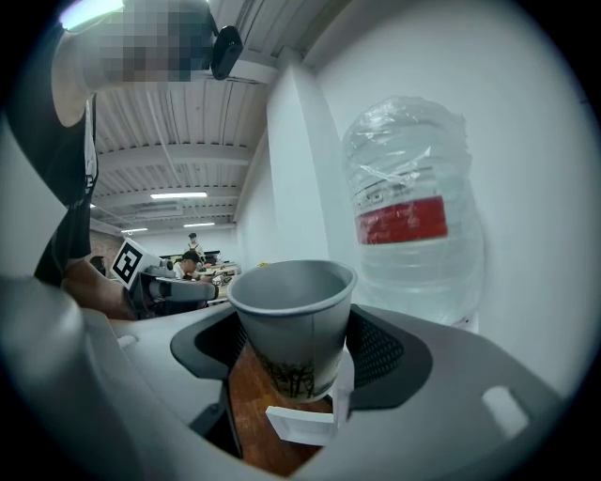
Say which is more distant from the camera: the cup at (292, 325) or point (418, 230). -> point (418, 230)
What's the 3D distance the cup at (292, 325) to point (315, 131)? Round it. -> 82 centimeters
please estimate depth for point (247, 185)
Round it. -> 290 centimeters
